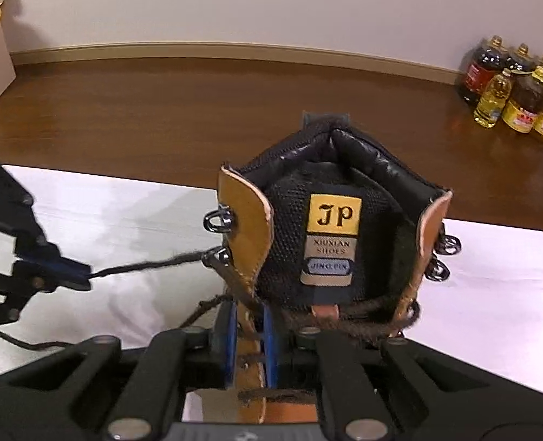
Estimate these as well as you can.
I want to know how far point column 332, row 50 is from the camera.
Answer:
166 cm
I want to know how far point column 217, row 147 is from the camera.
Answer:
134 cm
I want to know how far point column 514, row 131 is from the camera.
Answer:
158 cm
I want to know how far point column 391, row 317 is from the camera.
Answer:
18 cm
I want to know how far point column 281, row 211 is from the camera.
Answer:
18 cm
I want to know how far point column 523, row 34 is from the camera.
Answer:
147 cm
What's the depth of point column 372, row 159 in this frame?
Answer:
19 cm
